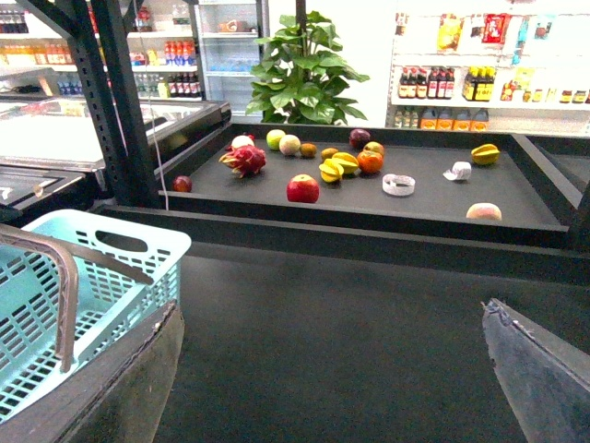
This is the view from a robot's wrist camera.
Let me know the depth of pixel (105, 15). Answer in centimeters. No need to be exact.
In camera coordinates, pixel (105, 15) has a depth of 73 centimeters.
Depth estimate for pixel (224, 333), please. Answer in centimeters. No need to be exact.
Pixel (224, 333) lies at roughly 63 centimeters from the camera.
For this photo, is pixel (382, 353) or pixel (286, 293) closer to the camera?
In the depth comparison of pixel (382, 353) and pixel (286, 293), the closer one is pixel (382, 353).
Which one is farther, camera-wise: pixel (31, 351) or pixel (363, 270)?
In terms of distance to the camera, between pixel (31, 351) and pixel (363, 270) the larger belongs to pixel (363, 270).
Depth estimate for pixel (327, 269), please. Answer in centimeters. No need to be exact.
The scene depth at pixel (327, 269) is 77 centimeters.
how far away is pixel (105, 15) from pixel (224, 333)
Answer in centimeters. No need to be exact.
The actual distance between pixel (224, 333) and pixel (105, 15) is close to 66 centimeters.
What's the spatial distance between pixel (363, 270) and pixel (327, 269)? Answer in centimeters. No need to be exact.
The segment joining pixel (363, 270) and pixel (327, 269) has a length of 7 centimeters.
